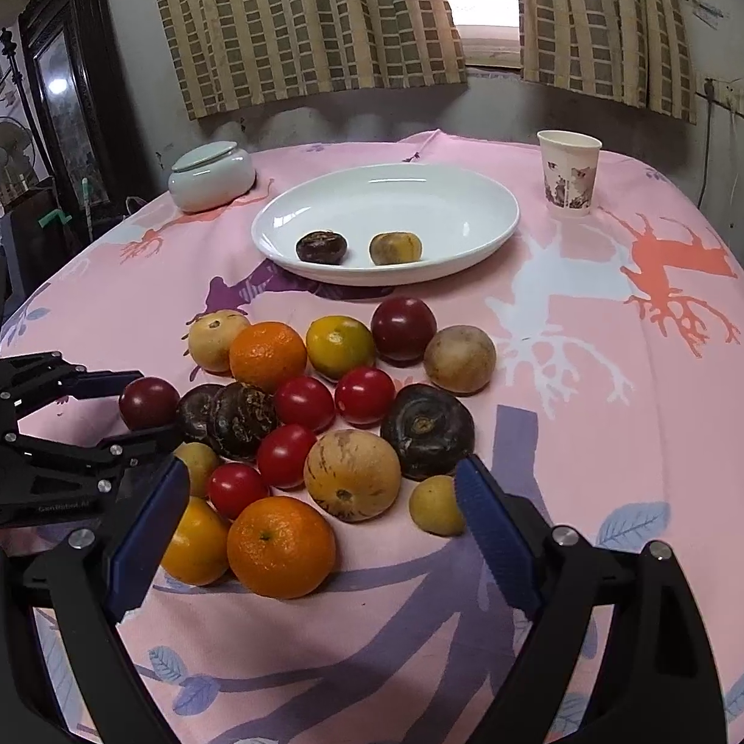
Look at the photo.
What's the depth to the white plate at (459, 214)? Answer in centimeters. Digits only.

34.4

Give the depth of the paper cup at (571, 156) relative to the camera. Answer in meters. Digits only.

0.264

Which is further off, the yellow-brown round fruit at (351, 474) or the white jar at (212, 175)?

white jar

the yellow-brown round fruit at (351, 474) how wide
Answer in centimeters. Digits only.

4.1

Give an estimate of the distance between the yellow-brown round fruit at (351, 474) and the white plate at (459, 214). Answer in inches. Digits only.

12.0

